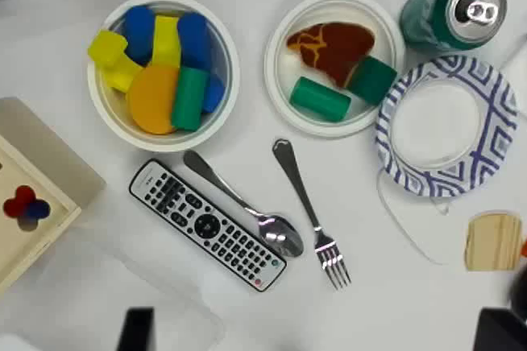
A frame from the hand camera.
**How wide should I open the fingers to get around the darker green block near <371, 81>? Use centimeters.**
4.2 centimeters

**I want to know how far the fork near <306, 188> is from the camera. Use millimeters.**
697 millimeters

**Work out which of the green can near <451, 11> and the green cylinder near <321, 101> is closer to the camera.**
the green can

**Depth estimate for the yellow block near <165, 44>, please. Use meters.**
0.608 meters

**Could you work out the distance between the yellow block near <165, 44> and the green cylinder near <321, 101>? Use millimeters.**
177 millimeters

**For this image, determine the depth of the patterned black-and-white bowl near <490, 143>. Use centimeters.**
67.0 centimeters

